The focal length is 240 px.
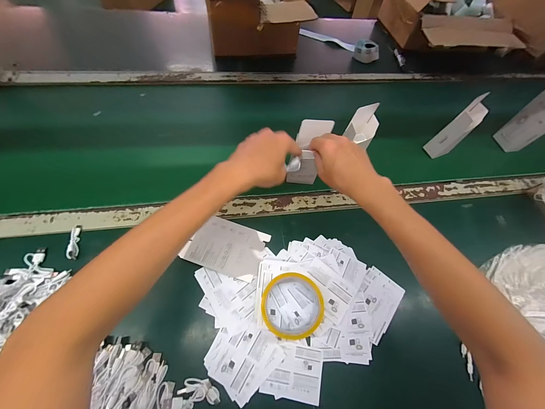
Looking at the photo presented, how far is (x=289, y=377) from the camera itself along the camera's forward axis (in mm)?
362

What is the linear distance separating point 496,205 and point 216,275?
0.642 metres

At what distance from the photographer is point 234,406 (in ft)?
1.104

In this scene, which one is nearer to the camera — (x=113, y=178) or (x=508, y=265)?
(x=508, y=265)

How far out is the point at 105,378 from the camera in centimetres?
32.0

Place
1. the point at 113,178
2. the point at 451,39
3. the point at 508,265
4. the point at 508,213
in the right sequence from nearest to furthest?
the point at 508,265, the point at 508,213, the point at 113,178, the point at 451,39

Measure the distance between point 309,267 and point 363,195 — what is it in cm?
16.4

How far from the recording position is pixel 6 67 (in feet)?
1.954

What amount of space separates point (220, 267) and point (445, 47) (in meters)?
0.882

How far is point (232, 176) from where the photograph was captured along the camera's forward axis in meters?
0.296

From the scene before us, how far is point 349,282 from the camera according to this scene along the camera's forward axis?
418 mm

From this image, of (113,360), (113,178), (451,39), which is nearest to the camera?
(113,360)

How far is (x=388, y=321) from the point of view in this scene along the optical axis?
1.343 feet

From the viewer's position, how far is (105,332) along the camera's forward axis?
0.221m

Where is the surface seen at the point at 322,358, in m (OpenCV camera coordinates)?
(0.080, 0.244, 0.375)

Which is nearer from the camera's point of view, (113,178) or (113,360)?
(113,360)

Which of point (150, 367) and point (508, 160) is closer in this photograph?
point (150, 367)

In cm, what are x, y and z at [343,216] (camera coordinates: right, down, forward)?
(14.7, 2.6, 49.2)

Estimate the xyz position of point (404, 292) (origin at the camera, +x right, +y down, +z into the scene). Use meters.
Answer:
(0.244, 0.163, 0.436)

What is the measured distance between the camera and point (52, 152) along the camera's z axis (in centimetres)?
57.6

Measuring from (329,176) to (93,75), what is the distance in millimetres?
696

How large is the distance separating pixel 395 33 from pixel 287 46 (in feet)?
1.435

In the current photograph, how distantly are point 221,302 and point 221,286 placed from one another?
2.6 cm
